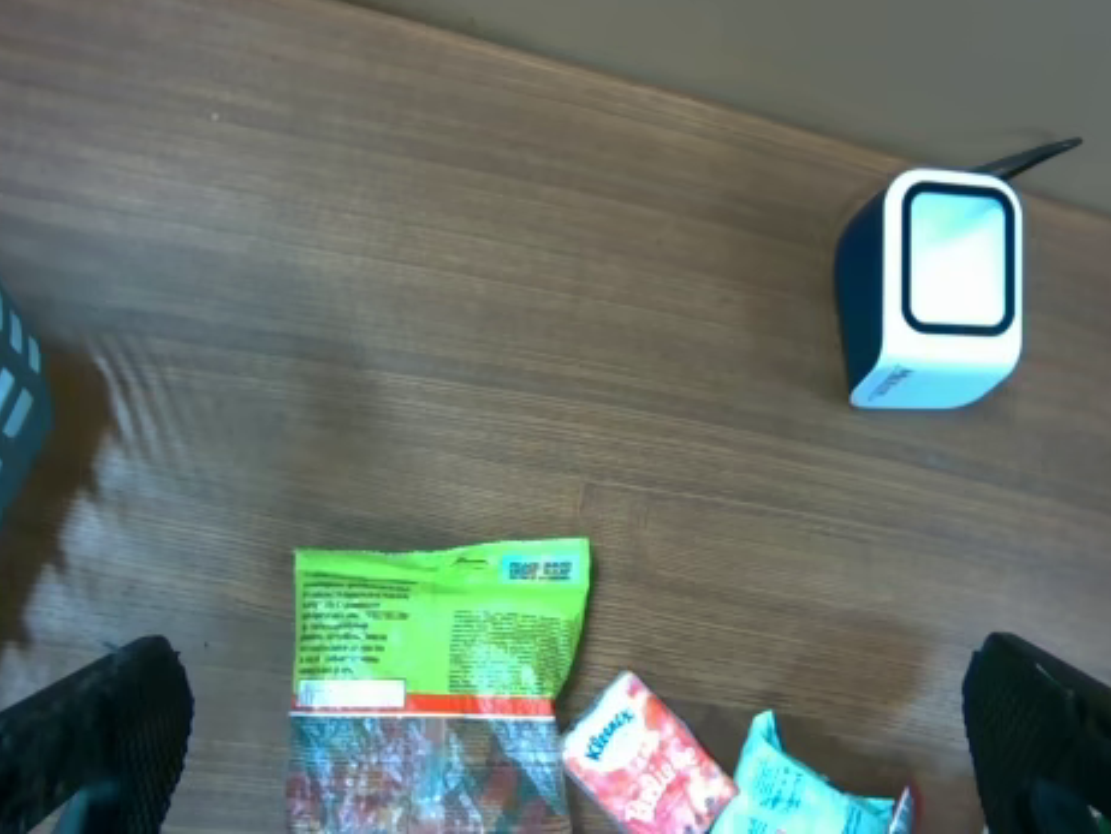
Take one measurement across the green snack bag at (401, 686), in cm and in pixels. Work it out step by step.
Real size ≈ 12.1 cm
Edge pixels: (293, 687), (560, 685)
Size in the image = √((560 − 293)² + (687 − 685)²) = 267 px
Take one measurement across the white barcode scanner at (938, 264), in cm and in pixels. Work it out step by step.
Real size ≈ 10.3 cm
Edge pixels: (843, 237), (1021, 288)
Size in the image = √((1021 − 843)² + (288 − 237)²) = 185 px
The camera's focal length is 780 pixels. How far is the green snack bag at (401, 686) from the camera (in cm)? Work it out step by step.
Depth = focal length × real size ÷ size in the image = 780 × 12.1 ÷ 267 = 35.3 cm
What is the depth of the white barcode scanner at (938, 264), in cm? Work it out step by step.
Depth = focal length × real size ÷ size in the image = 780 × 10.3 ÷ 185 = 43.4 cm
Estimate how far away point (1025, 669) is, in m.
0.082
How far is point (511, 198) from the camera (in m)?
0.482
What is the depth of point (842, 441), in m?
0.469
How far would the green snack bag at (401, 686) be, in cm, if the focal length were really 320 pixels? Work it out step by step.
Depth = focal length × real size ÷ size in the image = 320 × 12.1 ÷ 267 = 14.5 cm
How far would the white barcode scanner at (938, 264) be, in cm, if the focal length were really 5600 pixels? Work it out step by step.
Depth = focal length × real size ÷ size in the image = 5600 × 10.3 ÷ 185 = 311.8 cm
